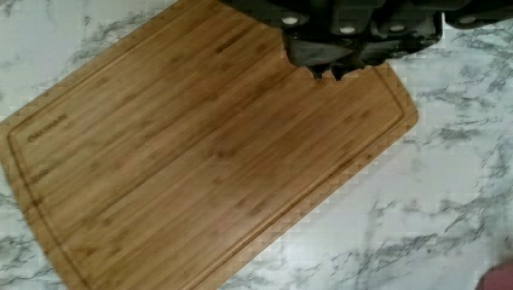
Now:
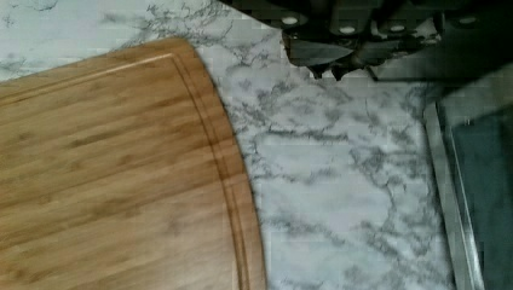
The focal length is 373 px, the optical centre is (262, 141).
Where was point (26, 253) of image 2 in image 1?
[217, 139]
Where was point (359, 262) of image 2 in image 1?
[469, 63]
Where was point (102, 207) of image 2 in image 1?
[260, 86]
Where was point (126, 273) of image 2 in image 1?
[300, 126]
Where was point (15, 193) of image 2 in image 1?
[188, 101]
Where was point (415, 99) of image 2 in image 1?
out of view
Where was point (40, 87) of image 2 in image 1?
[171, 20]
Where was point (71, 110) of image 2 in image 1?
[203, 27]
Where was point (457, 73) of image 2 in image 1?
out of view
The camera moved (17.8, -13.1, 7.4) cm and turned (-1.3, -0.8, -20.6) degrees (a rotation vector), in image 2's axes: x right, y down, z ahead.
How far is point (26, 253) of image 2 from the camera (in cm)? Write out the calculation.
Match in image 1: (217, 139)
Lens distortion: small
Corrected for the turn = (217, 139) rotated by (1.3, 0.8, 20.6) degrees = (227, 116)
Shift in x = 227 - 26 = 201 px
Pixels from centre = 227 - 262 = -35 px
Depth = (focal length · move right - pixels from centre · move ahead) / shift = (373 · 17.8 - (-35) · 7.4) / 201 = (6639.4 - (-259)) / 201 = 6898.4 / 201 = 34.3 cm
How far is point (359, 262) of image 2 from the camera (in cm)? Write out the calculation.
Match in image 1: (469, 63)
Lens distortion: small
Corrected for the turn = (469, 63) rotated by (1.3, 0.8, 20.6) degrees = (492, 133)
Shift in x = 492 - 359 = 133 px
Pixels from centre = 492 - 262 = 230 px
Depth = (focal length · move right - pixels from centre · move ahead) / shift = (373 · 17.8 - 230 · 7.4) / 133 = (6639.4 - 1702) / 133 = 4937.4 / 133 = 37.1 cm
